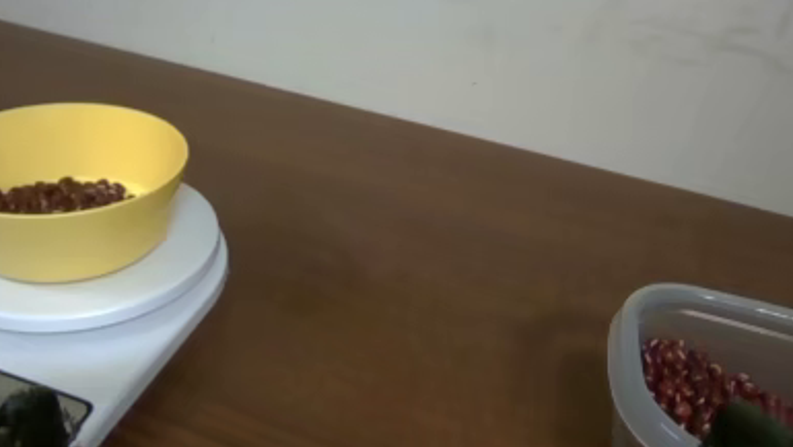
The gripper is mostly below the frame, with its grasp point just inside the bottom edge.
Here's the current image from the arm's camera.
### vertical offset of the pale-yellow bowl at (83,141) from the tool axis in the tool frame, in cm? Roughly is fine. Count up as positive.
-6

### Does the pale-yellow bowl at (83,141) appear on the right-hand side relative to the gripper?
no

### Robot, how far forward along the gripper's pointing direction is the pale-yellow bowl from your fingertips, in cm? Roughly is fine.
28

